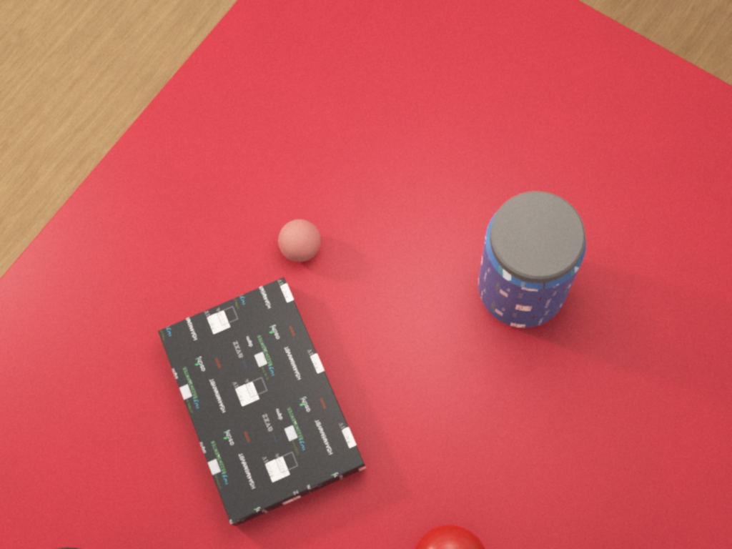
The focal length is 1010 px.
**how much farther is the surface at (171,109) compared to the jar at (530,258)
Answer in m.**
~0.236 metres

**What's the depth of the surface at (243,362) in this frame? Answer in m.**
~0.973 metres

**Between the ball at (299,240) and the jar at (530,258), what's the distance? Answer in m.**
~0.248 metres

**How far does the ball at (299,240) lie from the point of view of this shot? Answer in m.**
~0.996 metres

